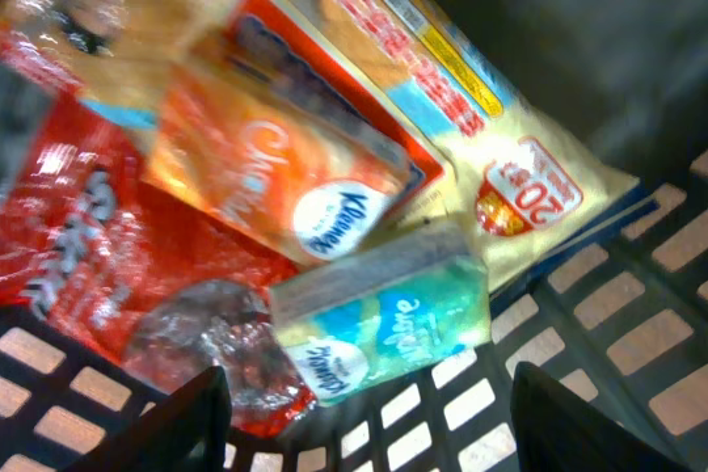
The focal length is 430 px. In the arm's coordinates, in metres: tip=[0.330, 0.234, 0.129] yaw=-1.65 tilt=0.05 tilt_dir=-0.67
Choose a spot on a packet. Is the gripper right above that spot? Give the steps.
Packet: at (379, 314)
Where the gripper would land: (368, 284)
Gap right in the picture ≈ 0.004 m
Gap up in the picture ≈ -0.009 m
Picture right, in the arm's axes = (cos(yaw), sin(yaw)) = (cos(-1.65), sin(-1.65)) = (-0.079, -0.997)
Picture up, in the arm's axes = (-sin(yaw), cos(yaw)) = (0.997, -0.079)
Move = gap right · picture right + gap up · picture up = 0.004 · (-0.079, -0.997) + (-0.009) · (0.997, -0.079) = (-0.009, -0.003) m
Target = tip + move = (0.330, 0.234) + (-0.009, -0.003) = (0.321, 0.231) m
Distance to move = √((-0.009)² + (-0.003)²) = 0.009 m
Lined up (within 0.02 m)? 0.009 < 0.02, so yes
